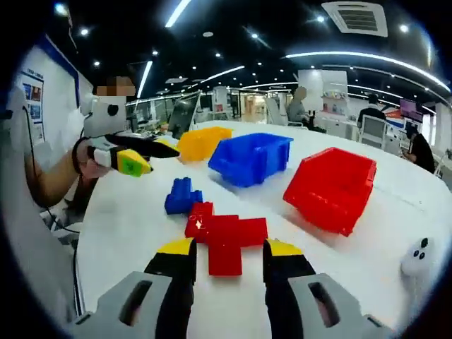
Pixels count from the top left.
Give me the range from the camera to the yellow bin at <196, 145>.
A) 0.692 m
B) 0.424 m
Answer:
B) 0.424 m
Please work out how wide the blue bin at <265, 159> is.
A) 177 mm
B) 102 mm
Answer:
A) 177 mm
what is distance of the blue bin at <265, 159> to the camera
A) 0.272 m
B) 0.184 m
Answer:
A) 0.272 m
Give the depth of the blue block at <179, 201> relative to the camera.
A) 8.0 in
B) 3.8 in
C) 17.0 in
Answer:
A) 8.0 in
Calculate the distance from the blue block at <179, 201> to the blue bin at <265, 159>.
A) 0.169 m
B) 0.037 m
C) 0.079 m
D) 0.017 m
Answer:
A) 0.169 m
